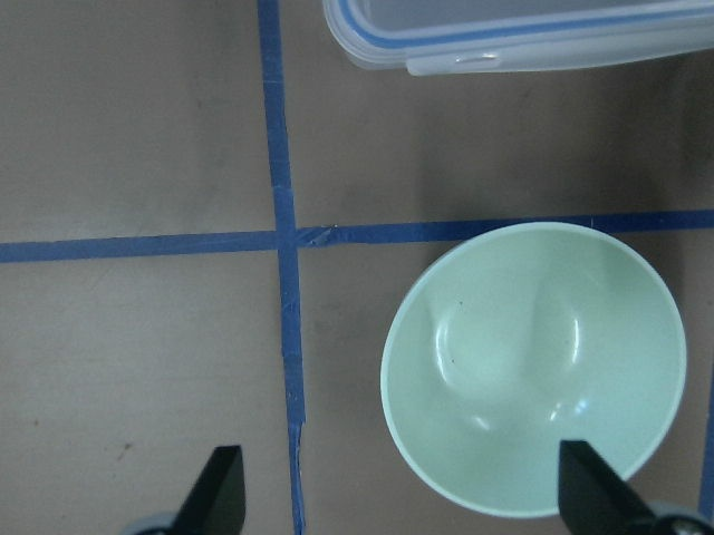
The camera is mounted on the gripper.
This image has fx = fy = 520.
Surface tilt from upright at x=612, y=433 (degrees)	21
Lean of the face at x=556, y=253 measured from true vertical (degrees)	28
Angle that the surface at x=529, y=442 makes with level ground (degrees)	64
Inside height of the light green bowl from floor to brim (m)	0.051
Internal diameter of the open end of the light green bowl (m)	0.129
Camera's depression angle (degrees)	79
